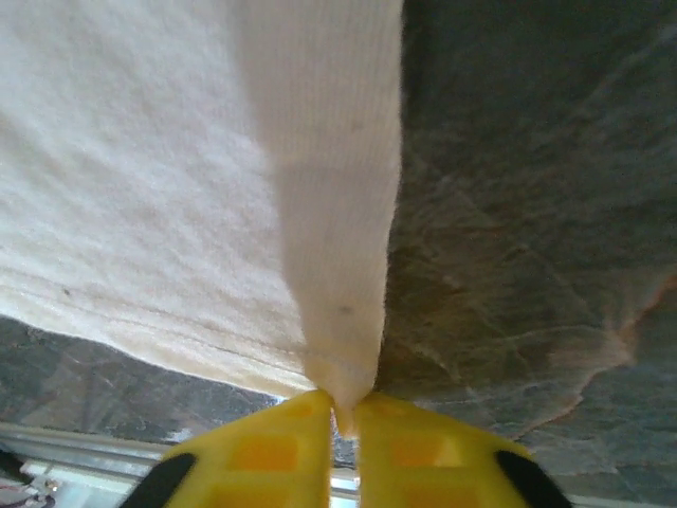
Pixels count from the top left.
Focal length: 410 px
Query: Need the closer of the veined bench at pixel (x=529, y=212) and pixel (x=51, y=486) to the camera.
Result: The veined bench at pixel (x=529, y=212)
Query: Pixel (x=563, y=133) and pixel (x=169, y=241): which is further from the camera?
Result: Pixel (x=169, y=241)
Query: State how much farther from the camera pixel (x=175, y=398) is than pixel (x=453, y=332).
Result: 0.06 meters
Query: What depth does the camera see pixel (x=505, y=488) at?
Result: 0.06 meters
Query: Say the depth of the t-shirt at pixel (x=159, y=180).
Result: 0.06 meters
Query: Are the camera and pixel (x=534, y=464) separated by more than 0.08 meters?
Result: No
